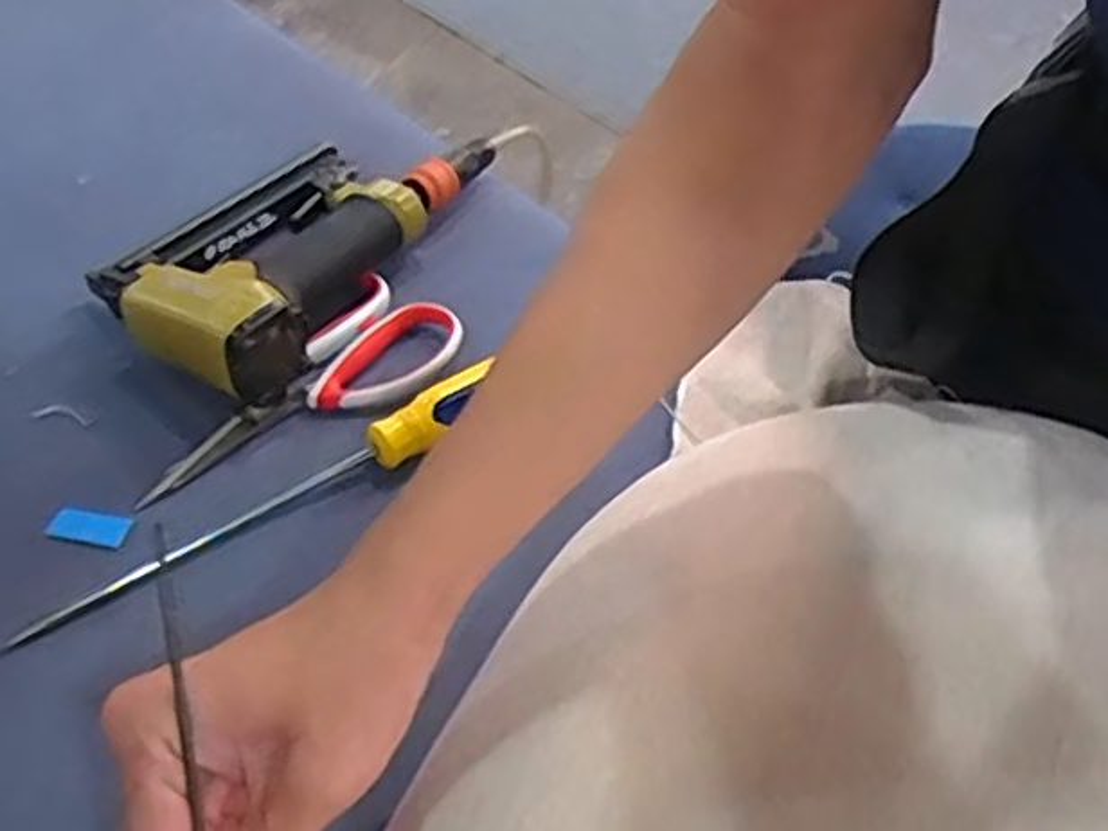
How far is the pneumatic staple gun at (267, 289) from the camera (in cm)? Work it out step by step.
Opposite edges: (137, 343), (496, 145)
Real span: about 23.4 cm
Span in the image = sqrt((496 - 137)^2 + (343 - 145)^2) = 410 px
Focal length: about 1080 px
Distance = focal length * real span / span in the image = 1080 * 23.4 / 410 = 61.6 cm
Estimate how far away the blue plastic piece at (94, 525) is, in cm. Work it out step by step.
Opposite edges: (50, 521), (128, 534)
Real span: about 3.6 cm
Span in the image = sqrt((128 - 50)^2 + (534 - 521)^2) = 79 px
Distance = focal length * real span / span in the image = 1080 * 3.6 / 79 = 49.2 cm
